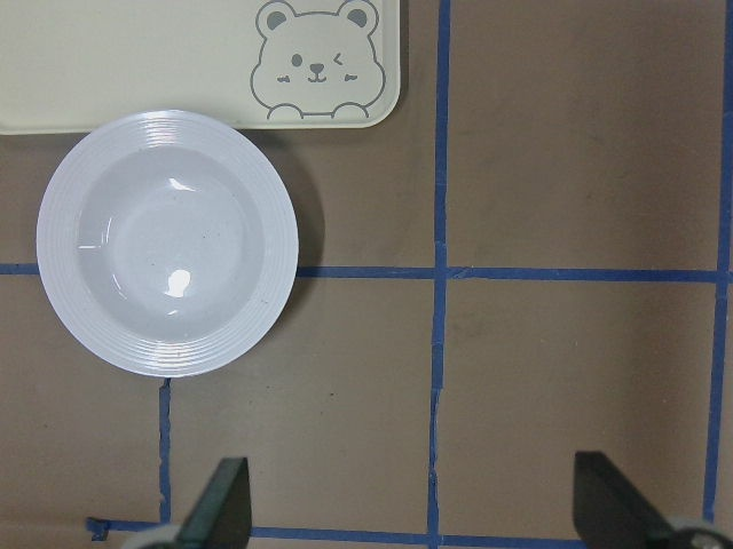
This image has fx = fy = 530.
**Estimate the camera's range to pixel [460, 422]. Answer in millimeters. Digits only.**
467

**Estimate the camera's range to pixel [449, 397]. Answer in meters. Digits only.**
0.467

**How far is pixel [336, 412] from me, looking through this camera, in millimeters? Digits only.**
473

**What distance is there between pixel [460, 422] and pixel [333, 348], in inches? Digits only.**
5.1

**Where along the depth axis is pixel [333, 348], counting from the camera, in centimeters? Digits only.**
47.0

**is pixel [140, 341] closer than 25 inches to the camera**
Yes

